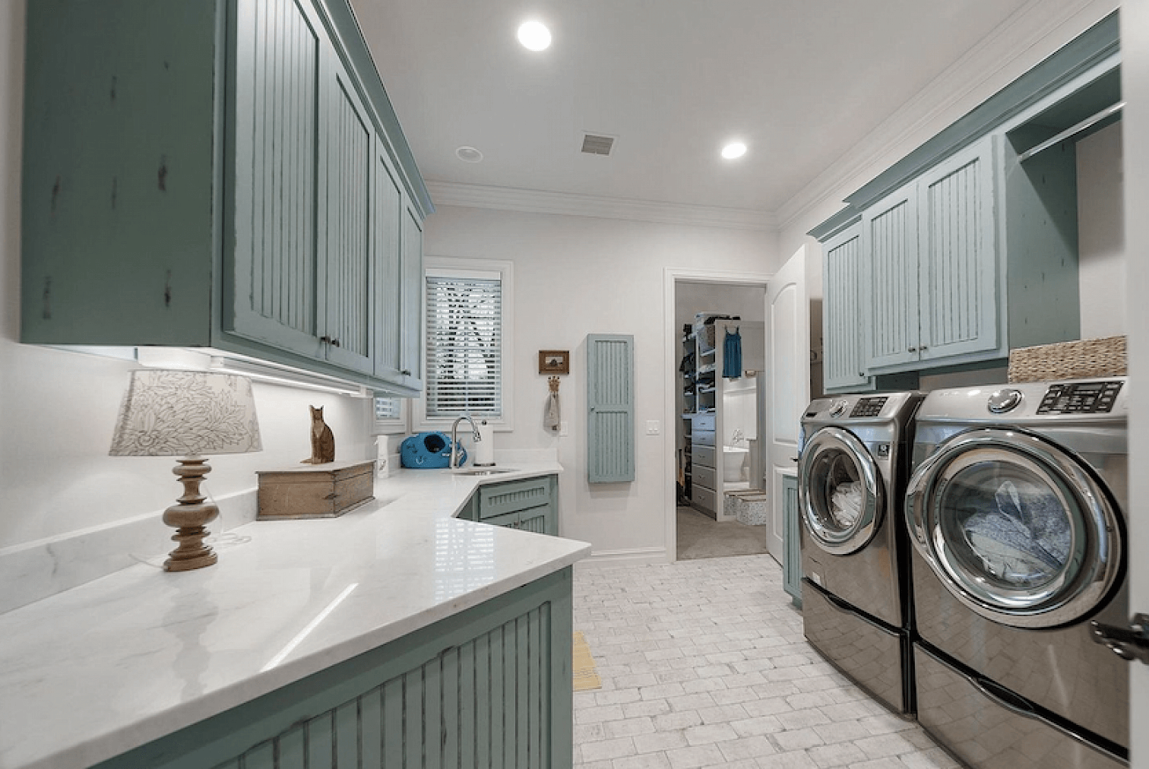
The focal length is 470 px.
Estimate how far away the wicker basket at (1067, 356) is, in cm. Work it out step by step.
Edge pixels: (1008, 364), (1127, 355)
Physical size: about 36.7 cm
Size in the image = sqrt((1127 - 1008)^2 + (364 - 355)^2) = 119 px
Distance from the camera = focal length * physical size / size in the image = 470 * 36.7 / 119 = 144.9 cm
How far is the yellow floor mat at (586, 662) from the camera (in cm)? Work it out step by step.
Edge pixels: (581, 631), (581, 691)
Physical size: about 27.5 cm
Size in the image = 691 - 631 = 60 px
Distance from the camera = focal length * physical size / size in the image = 470 * 27.5 / 60 = 215.4 cm
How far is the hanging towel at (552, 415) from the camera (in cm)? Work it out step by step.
Edge pixels: (552, 391), (552, 432)
Physical size: about 31.0 cm
Size in the image = 432 - 391 = 41 px
Distance from the camera = focal length * physical size / size in the image = 470 * 31.0 / 41 = 355.4 cm
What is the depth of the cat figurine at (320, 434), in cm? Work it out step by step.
Edge pixels: (321, 406), (314, 464)
Physical size: about 22.7 cm
Size in the image = sqrt((321 - 314)^2 + (464 - 406)^2) = 58 px
Distance from the camera = focal length * physical size / size in the image = 470 * 22.7 / 58 = 183.9 cm
